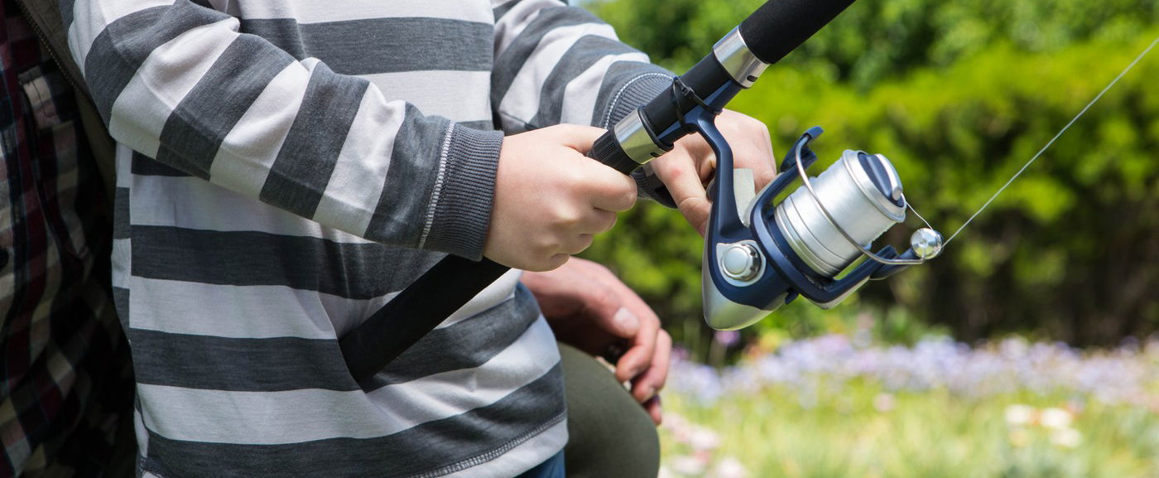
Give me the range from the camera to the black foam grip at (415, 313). Around 82.6 cm.
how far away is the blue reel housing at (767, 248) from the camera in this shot 76.0 cm from the camera.
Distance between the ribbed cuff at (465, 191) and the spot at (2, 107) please I'd say 26.8 cm.
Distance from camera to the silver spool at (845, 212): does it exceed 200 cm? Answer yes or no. no
